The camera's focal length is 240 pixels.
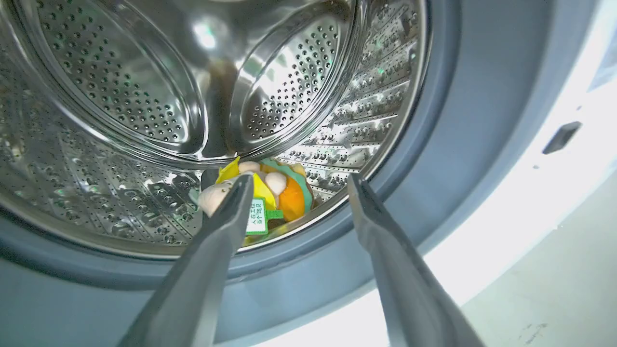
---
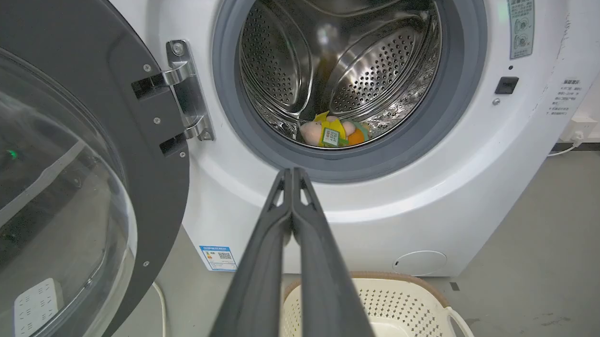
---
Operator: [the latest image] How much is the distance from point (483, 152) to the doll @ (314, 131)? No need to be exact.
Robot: about 30 cm
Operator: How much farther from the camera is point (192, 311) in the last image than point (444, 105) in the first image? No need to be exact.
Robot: 37 cm
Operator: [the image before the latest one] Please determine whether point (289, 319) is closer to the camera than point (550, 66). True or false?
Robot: false
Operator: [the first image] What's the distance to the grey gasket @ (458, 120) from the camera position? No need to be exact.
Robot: about 16 cm
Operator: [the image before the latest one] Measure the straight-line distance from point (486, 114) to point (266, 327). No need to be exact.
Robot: about 23 cm
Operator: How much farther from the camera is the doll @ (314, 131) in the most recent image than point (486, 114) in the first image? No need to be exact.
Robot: 38 cm
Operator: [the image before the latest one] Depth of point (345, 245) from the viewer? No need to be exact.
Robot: about 24 cm
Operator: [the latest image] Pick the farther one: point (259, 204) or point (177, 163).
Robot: point (259, 204)
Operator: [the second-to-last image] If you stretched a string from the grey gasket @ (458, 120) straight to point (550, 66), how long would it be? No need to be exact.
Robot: about 6 cm
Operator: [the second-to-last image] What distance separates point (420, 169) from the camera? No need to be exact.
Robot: about 20 cm
